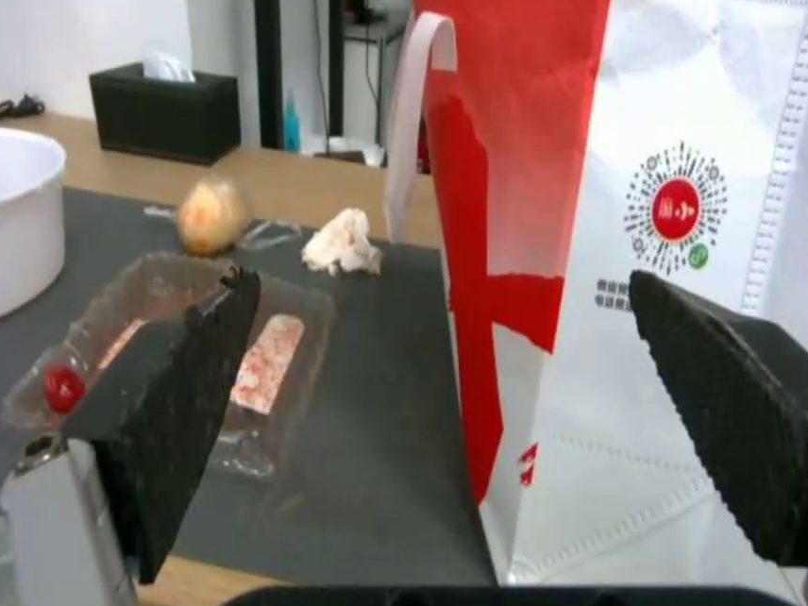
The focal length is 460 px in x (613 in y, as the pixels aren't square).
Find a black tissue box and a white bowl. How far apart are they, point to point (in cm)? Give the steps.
Black tissue box: pixel (157, 118), depth ≈ 77.3 cm
White bowl: pixel (12, 212), depth ≈ 42.1 cm
Gap in the image plane ≈ 17.4 cm
Depth gap = 77.3 − 42.1 = 35.2 cm
Total distance = √(gap in the image plane² + depth gap²) = √(17.4² + 35.2²) = 39.3 cm
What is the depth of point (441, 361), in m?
0.463
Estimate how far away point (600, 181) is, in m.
0.225
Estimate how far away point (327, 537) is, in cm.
31.9
